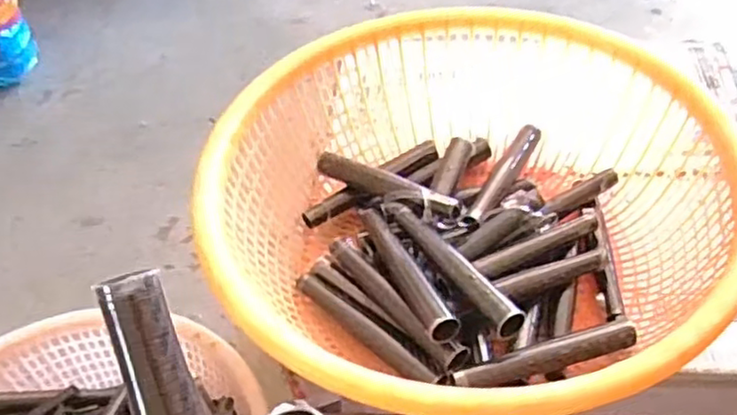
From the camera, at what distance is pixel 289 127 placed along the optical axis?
1.997ft

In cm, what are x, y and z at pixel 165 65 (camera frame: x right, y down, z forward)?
(-35.4, -24.8, 128.0)

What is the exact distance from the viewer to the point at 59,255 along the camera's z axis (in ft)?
3.457

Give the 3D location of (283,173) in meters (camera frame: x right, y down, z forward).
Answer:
(-0.071, -0.028, 0.605)

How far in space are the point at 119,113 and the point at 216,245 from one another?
0.844m

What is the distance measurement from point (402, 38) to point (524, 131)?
0.144 meters

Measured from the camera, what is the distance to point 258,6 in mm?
1350

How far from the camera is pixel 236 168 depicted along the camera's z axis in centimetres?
55.0

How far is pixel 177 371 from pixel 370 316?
1.101 feet

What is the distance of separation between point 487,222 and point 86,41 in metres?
1.051

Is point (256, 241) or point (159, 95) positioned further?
point (159, 95)

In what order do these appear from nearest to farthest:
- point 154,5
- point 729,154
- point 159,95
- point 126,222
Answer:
point 729,154 < point 126,222 < point 159,95 < point 154,5

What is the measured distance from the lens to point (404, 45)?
64.8cm

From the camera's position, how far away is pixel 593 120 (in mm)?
620

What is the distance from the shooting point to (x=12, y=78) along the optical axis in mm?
1296

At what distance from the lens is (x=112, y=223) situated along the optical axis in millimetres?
1086

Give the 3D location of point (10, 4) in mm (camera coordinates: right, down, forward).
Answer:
(-594, -334, 1249)

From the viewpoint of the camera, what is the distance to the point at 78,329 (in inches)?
32.42

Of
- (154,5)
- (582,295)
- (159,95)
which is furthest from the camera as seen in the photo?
(154,5)

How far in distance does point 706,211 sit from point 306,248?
0.338 m

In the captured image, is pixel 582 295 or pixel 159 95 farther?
pixel 159 95

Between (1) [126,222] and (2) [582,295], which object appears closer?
(2) [582,295]

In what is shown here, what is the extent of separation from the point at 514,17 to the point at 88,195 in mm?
780
